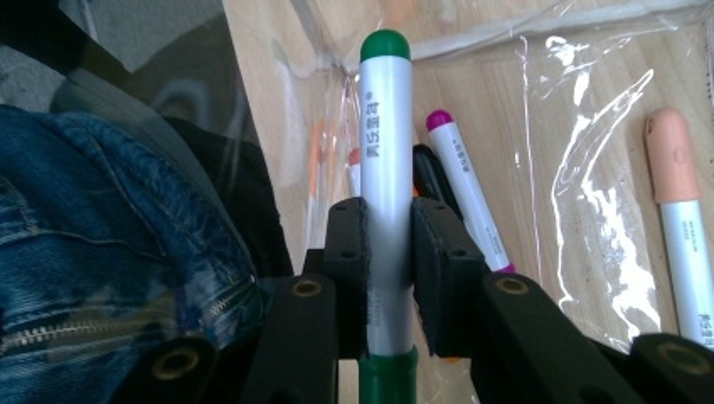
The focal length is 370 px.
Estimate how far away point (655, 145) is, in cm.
18.4
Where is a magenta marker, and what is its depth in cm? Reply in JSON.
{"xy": [463, 180], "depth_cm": 19.1}
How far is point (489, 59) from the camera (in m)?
0.202
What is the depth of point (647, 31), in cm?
19.1
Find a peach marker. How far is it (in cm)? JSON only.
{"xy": [679, 194], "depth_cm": 17.9}
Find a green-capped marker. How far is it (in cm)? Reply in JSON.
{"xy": [386, 169], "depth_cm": 9.0}
